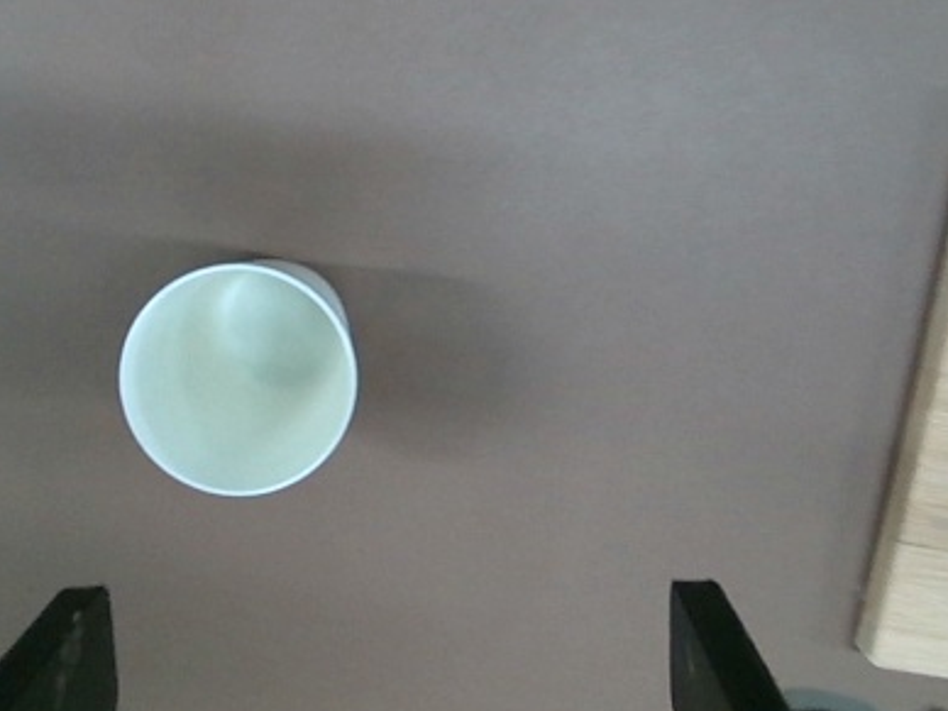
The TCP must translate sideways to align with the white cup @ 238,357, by 7.4 cm left.
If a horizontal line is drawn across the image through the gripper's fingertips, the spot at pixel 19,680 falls below it.
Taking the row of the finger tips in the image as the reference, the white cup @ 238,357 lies above it.
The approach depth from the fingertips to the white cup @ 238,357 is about 22.1 cm.
